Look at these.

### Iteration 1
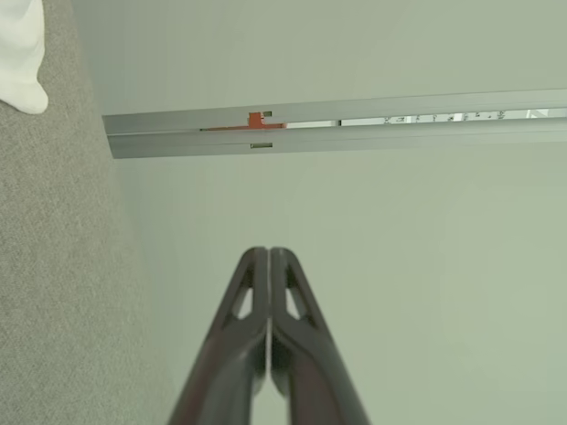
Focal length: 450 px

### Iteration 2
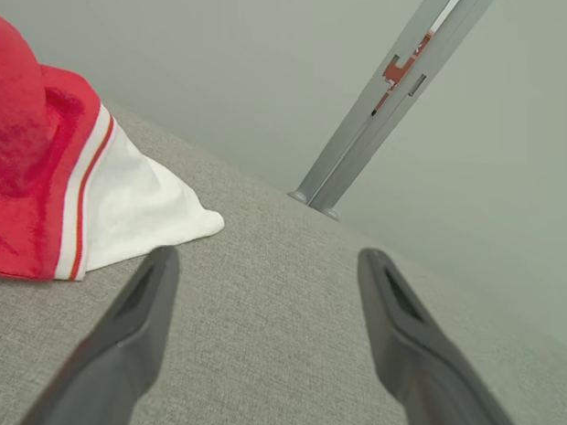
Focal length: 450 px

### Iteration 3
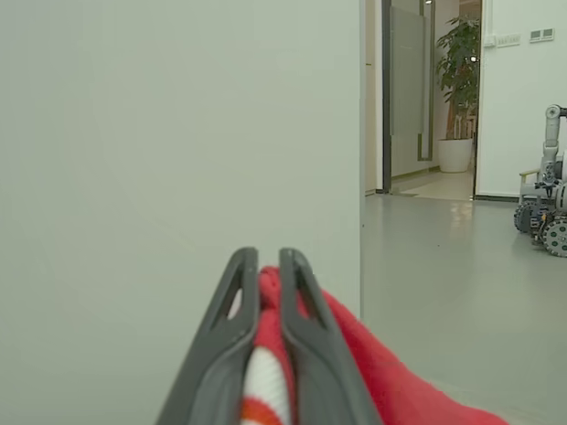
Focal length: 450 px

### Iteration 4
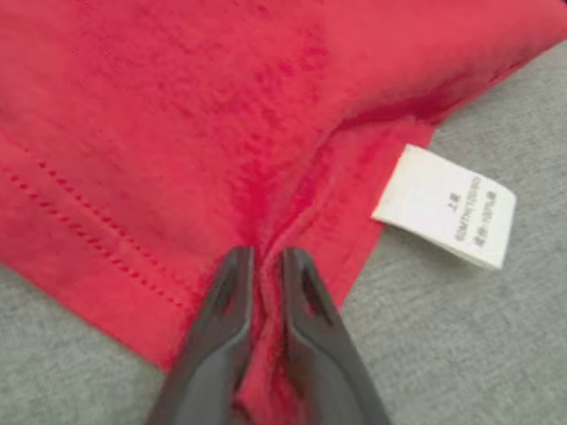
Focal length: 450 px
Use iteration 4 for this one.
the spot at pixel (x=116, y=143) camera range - 9 cm.
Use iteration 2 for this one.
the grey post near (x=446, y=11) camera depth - 64 cm.
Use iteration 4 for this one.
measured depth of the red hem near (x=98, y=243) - 9 cm.
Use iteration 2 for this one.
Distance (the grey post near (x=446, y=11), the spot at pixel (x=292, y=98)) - 24 cm.
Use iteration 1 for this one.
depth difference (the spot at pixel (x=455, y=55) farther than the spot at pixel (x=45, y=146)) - 37 cm.
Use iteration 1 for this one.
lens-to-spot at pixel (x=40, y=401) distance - 24 cm.
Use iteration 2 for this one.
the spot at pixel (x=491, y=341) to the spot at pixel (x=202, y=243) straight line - 29 cm.
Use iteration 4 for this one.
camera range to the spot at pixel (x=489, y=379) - 10 cm.
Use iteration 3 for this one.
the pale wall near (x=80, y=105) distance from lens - 60 cm.
